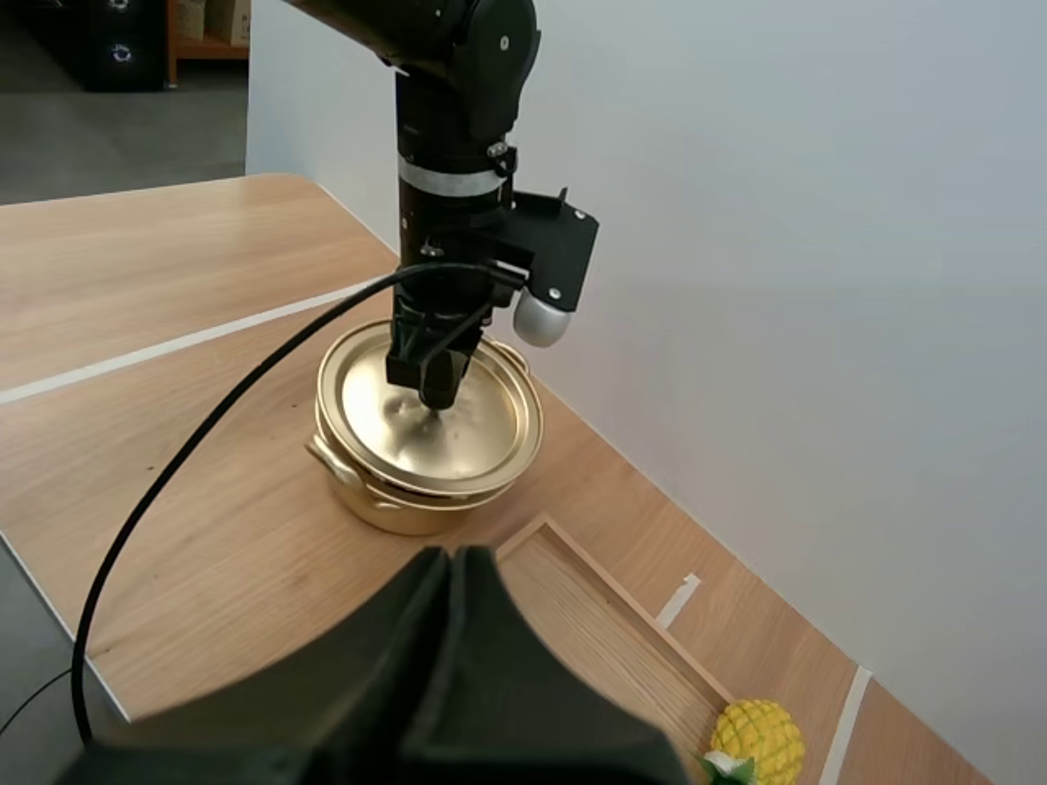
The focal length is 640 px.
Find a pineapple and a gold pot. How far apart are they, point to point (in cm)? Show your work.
Pineapple: at (758, 744), depth ~ 40.3 cm
Gold pot: at (413, 466), depth ~ 43.8 cm
Offset in the image plane ~ 28.7 cm
Depth offset = 43.8 - 40.3 = 3.5 cm
Total distance = sqrt(offset in the image plane**2 + depth offset**2) = sqrt(28.7**2 + 3.5**2) = 28.9 cm
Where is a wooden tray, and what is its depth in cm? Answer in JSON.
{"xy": [583, 614], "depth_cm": 49.0}
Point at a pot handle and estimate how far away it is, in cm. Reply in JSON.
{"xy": [318, 448], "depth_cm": 40.7}
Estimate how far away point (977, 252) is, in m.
0.405
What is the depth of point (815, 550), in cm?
55.1
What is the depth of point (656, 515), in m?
0.605
